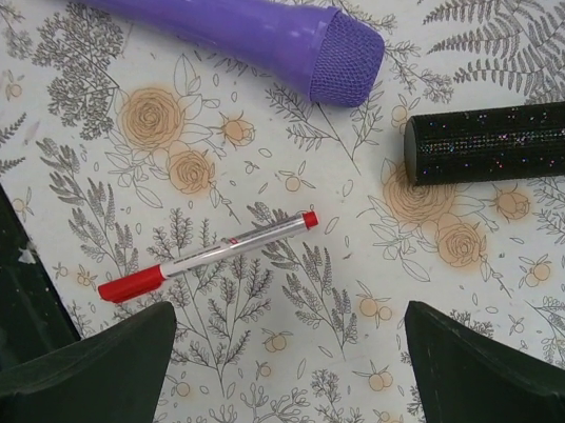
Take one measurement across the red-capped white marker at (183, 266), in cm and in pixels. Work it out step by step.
Physical size ≈ 14.2 cm
Endpoints: (102, 297), (316, 217)
Size in pixels = √((316 − 102)² + (297 − 217)²) = 228 px
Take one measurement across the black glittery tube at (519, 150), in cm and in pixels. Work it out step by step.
Physical size ≈ 3.8 cm
Endpoints: (515, 106), (522, 177)
Size in pixels = √((522 − 515)² + (177 − 106)²) = 71 px
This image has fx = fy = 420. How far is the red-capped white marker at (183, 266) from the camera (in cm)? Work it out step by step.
Depth = focal length × physical size ÷ size in pixels = 420 × 14.2 ÷ 228 = 26.2 cm
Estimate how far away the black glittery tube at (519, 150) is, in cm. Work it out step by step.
Depth = focal length × physical size ÷ size in pixels = 420 × 3.8 ÷ 71 = 22.5 cm
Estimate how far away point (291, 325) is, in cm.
26.0
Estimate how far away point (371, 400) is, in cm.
25.9
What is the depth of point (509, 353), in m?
0.097
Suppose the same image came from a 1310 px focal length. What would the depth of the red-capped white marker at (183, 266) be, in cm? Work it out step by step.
Depth = focal length × physical size ÷ size in pixels = 1310 × 14.2 ÷ 228 = 81.6 cm
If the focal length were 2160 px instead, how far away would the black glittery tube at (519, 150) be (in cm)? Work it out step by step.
Depth = focal length × physical size ÷ size in pixels = 2160 × 3.8 ÷ 71 = 115.6 cm
